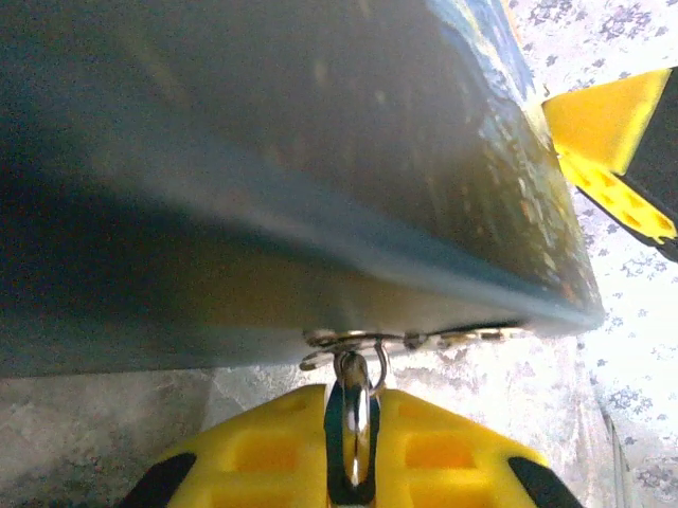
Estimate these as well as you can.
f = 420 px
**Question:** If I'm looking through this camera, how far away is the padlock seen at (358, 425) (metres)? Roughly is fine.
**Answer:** That's 0.07 metres.

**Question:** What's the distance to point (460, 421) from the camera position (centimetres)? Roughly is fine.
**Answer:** It's 7 centimetres away.

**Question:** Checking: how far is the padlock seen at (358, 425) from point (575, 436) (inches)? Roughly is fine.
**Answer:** The distance is about 15 inches.

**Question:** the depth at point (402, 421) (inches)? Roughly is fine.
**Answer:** Somewhere near 3 inches.

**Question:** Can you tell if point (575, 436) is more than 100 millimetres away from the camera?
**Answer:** Yes

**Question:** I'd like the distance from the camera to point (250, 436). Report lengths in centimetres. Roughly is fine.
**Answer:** Point (250, 436) sits about 7 centimetres away.

